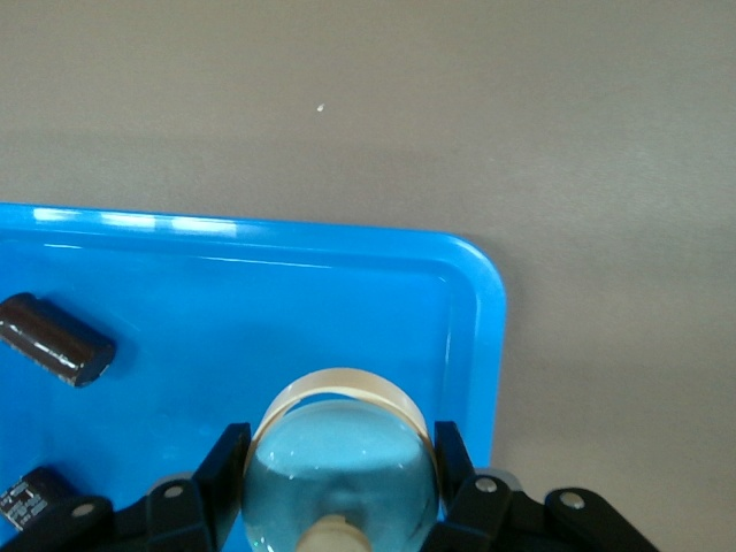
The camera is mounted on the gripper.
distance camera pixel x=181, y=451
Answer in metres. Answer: Approx. 0.278 m.
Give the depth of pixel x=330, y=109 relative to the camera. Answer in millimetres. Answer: Approx. 243 mm.
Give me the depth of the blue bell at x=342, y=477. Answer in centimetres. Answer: Approx. 12.0 cm.
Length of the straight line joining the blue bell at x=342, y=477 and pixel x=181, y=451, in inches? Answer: Approx. 7.9 in.
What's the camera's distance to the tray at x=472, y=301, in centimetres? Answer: Approx. 22.4 cm.
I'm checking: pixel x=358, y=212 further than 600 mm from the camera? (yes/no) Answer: No.
